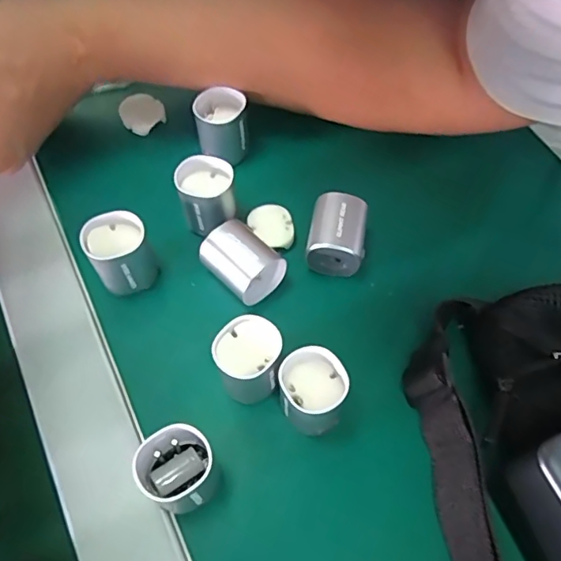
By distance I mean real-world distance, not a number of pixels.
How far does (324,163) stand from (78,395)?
0.623 ft

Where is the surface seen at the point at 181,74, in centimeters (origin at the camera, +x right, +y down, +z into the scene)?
(-5.4, -11.3, 30.5)

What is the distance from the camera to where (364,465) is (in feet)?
0.781

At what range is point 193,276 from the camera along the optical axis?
0.297 meters

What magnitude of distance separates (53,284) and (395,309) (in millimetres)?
185

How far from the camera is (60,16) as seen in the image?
0.286 m

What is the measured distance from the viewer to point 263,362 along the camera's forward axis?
23.7 cm

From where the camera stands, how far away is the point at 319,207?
290 millimetres

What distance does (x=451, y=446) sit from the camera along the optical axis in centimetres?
23.0

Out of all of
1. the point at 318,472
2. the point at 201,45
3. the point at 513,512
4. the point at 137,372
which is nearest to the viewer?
the point at 513,512

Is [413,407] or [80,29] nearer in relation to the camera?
[413,407]

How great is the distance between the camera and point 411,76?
0.998 ft

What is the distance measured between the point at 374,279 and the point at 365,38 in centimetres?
13.4

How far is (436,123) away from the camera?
0.318m

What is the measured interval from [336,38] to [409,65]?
0.142ft

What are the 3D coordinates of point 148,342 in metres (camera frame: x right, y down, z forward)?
(-0.069, 0.033, 0.278)

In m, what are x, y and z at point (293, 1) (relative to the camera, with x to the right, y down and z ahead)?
(0.008, -0.152, 0.301)

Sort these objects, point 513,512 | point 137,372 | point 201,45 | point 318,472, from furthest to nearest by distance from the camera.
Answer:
point 201,45
point 137,372
point 318,472
point 513,512

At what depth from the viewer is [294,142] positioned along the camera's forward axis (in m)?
0.334

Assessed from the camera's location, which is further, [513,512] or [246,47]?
[246,47]

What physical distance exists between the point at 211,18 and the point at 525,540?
299mm

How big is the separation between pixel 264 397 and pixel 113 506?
83 millimetres

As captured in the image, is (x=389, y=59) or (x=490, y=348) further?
(x=389, y=59)
